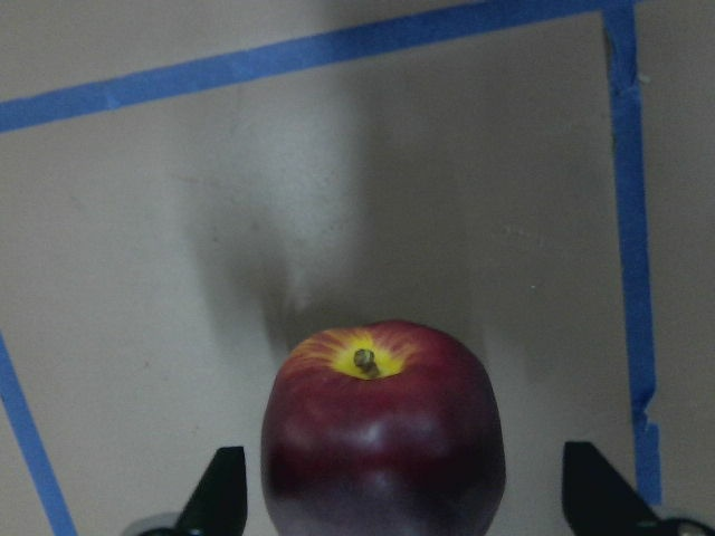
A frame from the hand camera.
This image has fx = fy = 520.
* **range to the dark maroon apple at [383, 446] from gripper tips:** 3.0cm
